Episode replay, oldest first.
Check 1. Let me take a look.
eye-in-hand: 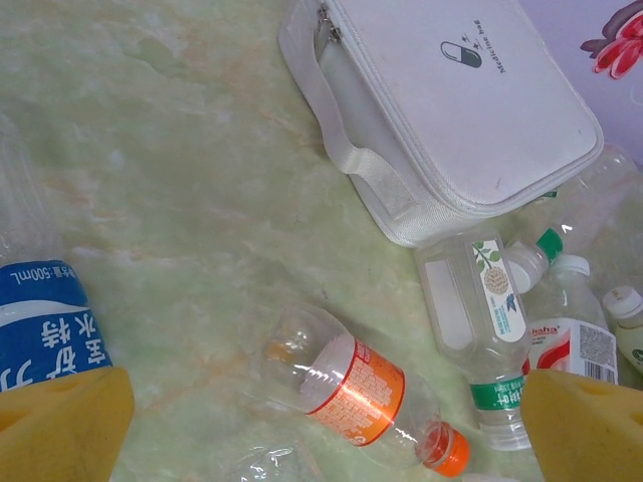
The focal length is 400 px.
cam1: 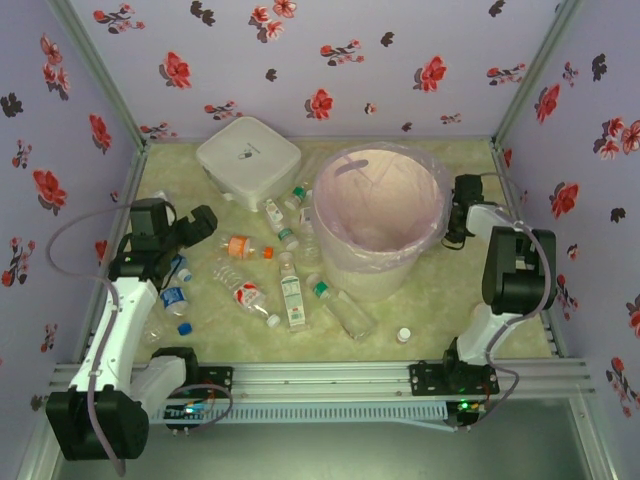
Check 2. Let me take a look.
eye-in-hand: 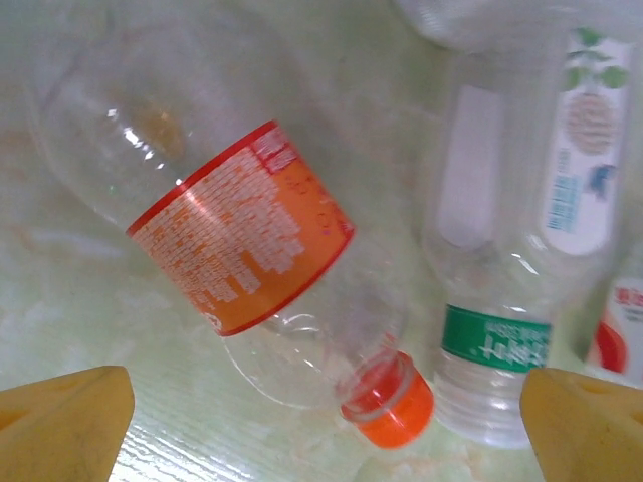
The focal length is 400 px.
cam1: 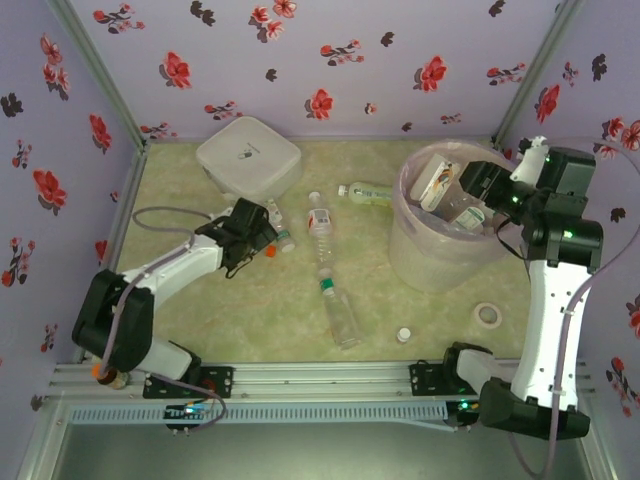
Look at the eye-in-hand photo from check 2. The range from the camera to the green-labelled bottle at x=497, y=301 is 149 millimeters.
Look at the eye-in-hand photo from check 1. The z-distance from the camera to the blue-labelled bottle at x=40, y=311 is 182 millimeters.
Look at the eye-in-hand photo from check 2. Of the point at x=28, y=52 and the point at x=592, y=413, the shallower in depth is the point at x=592, y=413.
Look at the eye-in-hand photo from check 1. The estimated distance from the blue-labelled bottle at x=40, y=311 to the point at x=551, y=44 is 567 millimeters.
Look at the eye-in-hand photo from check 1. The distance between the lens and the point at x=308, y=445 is 264 millimeters.
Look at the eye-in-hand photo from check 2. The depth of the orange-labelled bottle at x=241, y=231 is 99 millimeters.
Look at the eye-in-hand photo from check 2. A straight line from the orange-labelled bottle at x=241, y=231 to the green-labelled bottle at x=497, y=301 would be 103 millimeters long.
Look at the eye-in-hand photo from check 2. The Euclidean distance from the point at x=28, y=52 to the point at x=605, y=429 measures 190 millimeters.
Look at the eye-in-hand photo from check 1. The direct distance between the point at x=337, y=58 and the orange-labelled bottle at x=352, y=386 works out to 229 millimeters.
